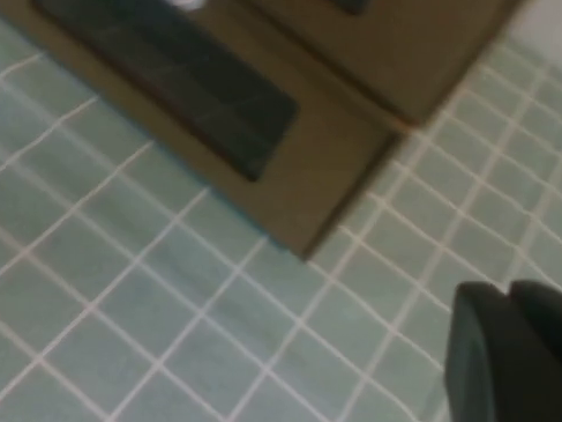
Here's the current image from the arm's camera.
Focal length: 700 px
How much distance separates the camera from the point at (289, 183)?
roughly 404 mm
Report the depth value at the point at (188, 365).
roughly 385 mm
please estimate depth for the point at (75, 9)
roughly 426 mm
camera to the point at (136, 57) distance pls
roughly 421 mm
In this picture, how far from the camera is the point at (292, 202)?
roughly 412 mm
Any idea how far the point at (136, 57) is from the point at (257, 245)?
roughly 139 mm
